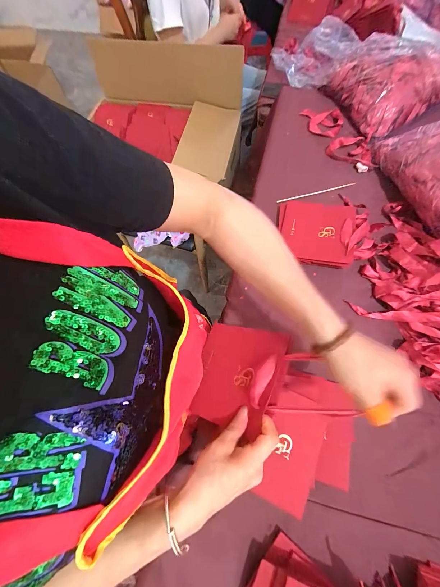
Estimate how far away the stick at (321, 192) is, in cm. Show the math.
Edges: (276, 202), (356, 184)
Real size ≈ 19.1 cm
Apparent size = √((356 - 276)² + (202 - 184)²) = 82 px
Focal length ≈ 240 px
Depth = focal length × real size / apparent size = 240 × 19.1 / 82 = 55.9 cm
